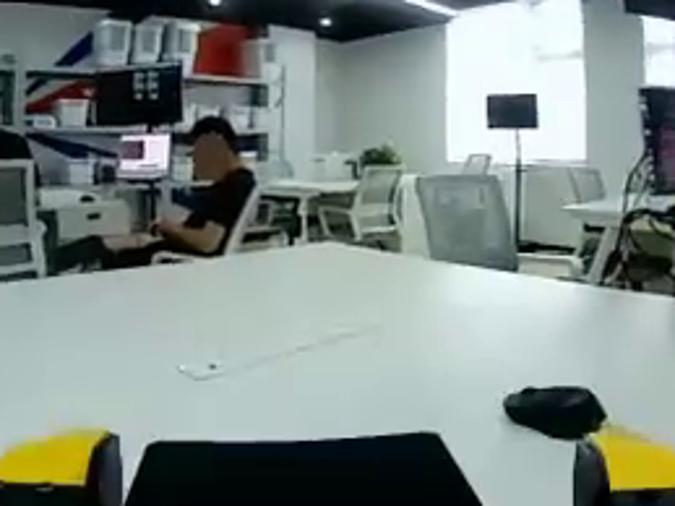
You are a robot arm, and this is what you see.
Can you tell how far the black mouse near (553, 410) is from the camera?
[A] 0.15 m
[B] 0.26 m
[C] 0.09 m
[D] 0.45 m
D
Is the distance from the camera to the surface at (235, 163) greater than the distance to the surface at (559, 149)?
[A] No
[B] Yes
A
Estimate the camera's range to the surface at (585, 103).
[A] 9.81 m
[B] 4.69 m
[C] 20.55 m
B
